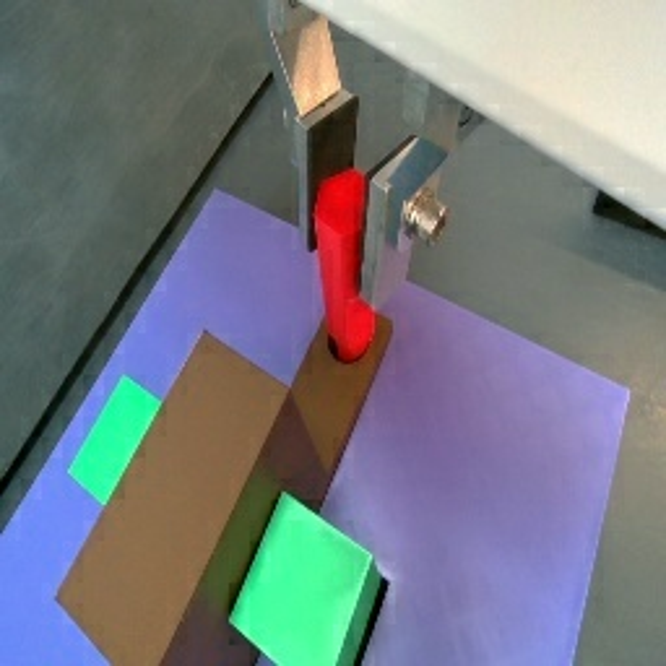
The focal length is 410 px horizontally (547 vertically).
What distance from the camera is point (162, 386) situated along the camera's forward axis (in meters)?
0.21

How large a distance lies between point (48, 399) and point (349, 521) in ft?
0.74

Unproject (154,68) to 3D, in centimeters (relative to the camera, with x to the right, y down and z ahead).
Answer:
(-13.1, -15.4, 31.1)

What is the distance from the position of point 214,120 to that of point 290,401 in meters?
0.28

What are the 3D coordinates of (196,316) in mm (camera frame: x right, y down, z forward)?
(-69, -8, 219)

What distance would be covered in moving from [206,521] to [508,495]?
0.12m

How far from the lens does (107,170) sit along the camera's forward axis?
0.29 meters

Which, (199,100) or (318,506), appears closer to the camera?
(318,506)

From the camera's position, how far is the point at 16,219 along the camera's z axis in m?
0.27

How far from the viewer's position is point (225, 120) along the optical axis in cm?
34.1

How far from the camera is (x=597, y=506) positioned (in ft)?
0.51

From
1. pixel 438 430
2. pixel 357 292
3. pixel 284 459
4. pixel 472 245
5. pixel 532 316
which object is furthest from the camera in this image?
pixel 472 245

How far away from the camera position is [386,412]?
0.18 metres

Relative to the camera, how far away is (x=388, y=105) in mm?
331

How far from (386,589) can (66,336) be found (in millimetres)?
248

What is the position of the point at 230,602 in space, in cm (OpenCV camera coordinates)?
(-2.6, 5.5, 11.2)

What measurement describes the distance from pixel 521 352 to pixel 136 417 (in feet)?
0.52

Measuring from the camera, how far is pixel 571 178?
0.902 feet

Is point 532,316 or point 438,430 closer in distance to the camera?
point 438,430

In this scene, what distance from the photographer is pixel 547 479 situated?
6.30 inches

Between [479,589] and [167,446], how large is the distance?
0.12 m

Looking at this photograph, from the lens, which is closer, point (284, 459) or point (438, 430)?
point (284, 459)

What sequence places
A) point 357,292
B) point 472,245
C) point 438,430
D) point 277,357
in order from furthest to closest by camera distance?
point 472,245
point 277,357
point 438,430
point 357,292
